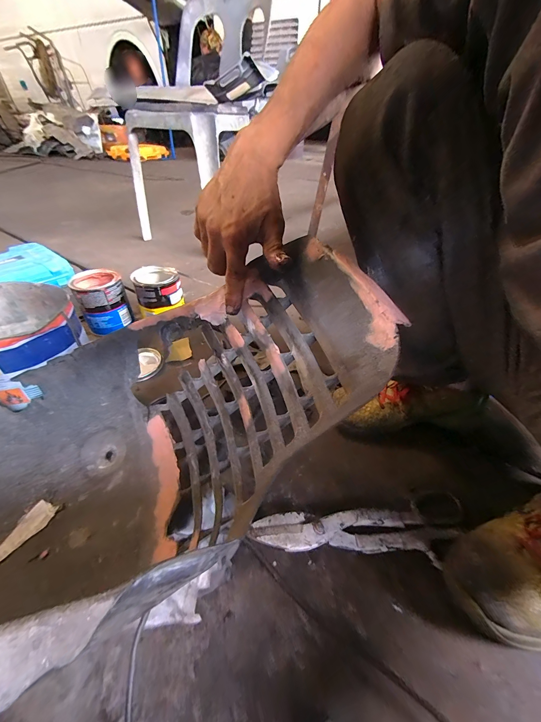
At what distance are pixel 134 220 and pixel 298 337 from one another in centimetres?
135.1

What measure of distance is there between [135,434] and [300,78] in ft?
1.404

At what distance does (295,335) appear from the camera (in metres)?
0.284

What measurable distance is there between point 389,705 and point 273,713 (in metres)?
0.106

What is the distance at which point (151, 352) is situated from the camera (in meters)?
0.595

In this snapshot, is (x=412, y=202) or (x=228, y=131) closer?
(x=412, y=202)

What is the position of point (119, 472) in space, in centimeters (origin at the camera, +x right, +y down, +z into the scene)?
(-18.9, 14.0, 35.9)

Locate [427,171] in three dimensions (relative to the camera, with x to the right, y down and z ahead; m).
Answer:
(0.136, -0.165, 0.248)

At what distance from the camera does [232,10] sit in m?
0.911

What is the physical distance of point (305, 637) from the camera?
0.957 feet

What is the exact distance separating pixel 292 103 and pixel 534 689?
1.984ft

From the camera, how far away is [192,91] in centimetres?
89.0

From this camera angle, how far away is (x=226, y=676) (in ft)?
0.891

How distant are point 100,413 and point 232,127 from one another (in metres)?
0.950

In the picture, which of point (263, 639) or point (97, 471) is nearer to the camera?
point (263, 639)

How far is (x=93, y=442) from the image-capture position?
0.378 meters

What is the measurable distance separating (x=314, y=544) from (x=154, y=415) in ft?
0.816

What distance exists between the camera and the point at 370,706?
0.844ft

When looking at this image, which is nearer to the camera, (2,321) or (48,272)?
(2,321)

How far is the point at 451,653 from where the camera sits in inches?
11.50

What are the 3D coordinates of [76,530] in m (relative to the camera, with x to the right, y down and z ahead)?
(-0.229, 0.199, 0.337)

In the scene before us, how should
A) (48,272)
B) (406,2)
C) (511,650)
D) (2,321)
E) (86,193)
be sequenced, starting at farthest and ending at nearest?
(86,193), (48,272), (2,321), (511,650), (406,2)

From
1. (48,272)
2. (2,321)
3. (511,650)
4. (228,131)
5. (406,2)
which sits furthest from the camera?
(228,131)
